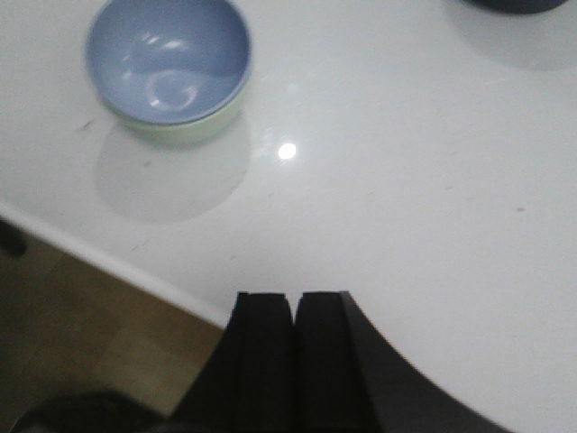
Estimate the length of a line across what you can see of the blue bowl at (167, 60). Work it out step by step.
Real size ≈ 13.2 cm
Edge pixels: (87, 62), (249, 62)
Apparent size = 249 - 87 = 162 px
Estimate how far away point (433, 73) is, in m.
0.461
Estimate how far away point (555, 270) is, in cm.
36.6
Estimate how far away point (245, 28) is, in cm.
38.0
